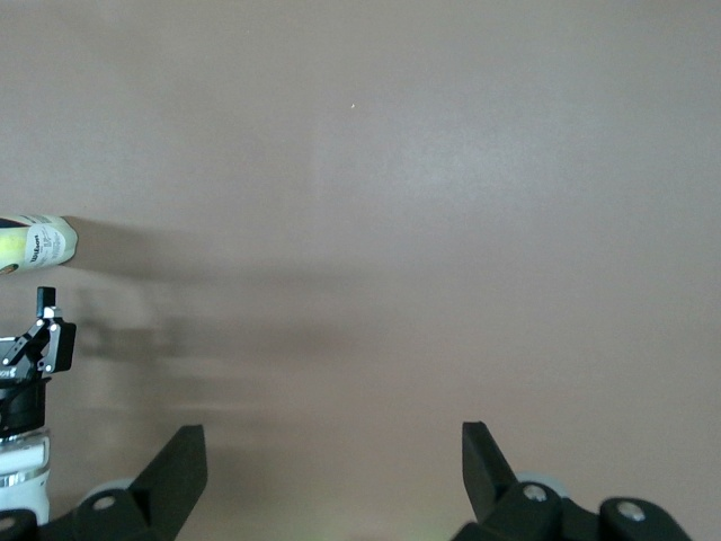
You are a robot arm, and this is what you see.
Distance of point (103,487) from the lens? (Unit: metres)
about 0.688 m
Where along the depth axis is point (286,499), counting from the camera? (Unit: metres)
about 0.684 m
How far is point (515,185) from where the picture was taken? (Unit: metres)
about 0.604 m
